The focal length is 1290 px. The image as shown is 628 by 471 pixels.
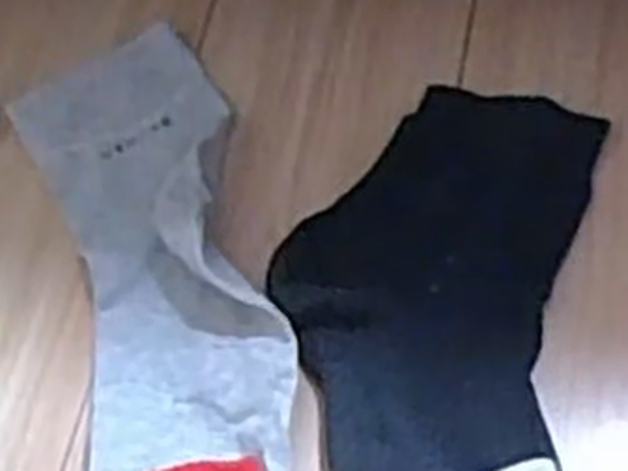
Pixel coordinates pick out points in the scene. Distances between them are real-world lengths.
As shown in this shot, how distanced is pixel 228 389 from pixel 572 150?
7.16 inches

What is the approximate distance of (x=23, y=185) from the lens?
0.561 m

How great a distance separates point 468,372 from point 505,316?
0.030m

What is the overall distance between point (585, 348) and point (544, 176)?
0.261ft

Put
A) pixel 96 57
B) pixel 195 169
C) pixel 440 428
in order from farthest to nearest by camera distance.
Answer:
1. pixel 96 57
2. pixel 195 169
3. pixel 440 428

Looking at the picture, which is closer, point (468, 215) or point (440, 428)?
point (440, 428)

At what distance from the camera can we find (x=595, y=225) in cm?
53.1

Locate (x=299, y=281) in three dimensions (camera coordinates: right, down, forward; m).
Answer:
(-0.006, 0.018, 0.515)

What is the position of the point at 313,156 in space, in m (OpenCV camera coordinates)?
(0.000, -0.035, 0.565)

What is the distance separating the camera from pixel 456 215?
0.532 meters

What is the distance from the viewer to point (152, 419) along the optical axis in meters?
0.496

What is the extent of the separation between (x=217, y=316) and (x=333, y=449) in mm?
74

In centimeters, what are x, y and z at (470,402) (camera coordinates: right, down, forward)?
(6.0, 6.4, 48.8)

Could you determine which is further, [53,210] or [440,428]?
[53,210]

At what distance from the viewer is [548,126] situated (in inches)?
21.71

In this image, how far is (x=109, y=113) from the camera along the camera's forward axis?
0.576 m

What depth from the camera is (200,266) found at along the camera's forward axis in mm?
504

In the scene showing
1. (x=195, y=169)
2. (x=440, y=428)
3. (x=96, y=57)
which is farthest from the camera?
(x=96, y=57)

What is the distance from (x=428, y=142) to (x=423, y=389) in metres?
0.112

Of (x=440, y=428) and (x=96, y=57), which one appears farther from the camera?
(x=96, y=57)

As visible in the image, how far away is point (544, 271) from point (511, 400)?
61 mm

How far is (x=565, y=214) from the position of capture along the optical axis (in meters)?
0.532

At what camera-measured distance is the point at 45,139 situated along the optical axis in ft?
1.857
